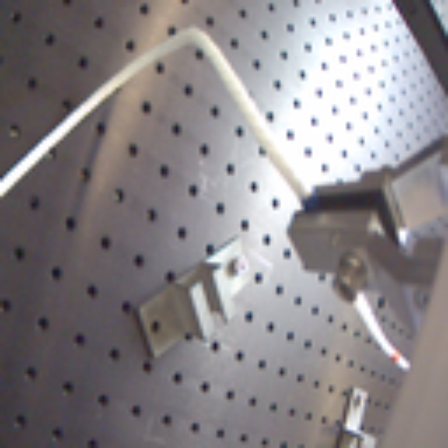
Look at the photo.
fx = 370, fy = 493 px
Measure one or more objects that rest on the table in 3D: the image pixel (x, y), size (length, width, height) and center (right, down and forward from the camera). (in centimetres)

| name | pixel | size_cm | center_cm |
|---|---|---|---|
| metal bracket | [187, 306] | [8.8, 3.2, 2.9] | [-1.3, 3.9, 25.1] |

